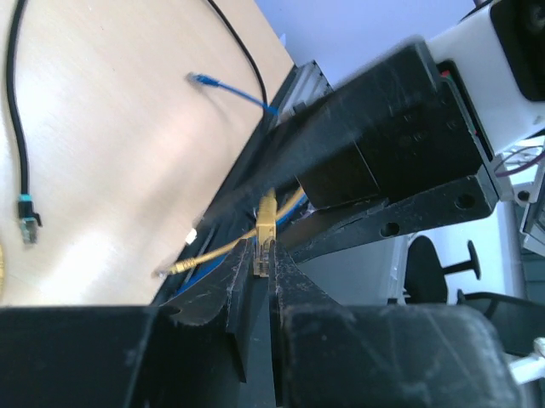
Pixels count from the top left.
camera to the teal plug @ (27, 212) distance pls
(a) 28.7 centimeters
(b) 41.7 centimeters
a
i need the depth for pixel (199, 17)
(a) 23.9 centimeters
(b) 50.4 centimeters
b
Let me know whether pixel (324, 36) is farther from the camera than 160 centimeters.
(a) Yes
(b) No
b
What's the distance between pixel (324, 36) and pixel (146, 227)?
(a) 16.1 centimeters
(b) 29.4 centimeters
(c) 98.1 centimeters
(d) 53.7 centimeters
d
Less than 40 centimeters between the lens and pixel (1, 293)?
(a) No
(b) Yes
b
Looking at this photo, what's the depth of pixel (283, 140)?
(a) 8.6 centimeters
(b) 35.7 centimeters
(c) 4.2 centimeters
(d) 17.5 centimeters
d
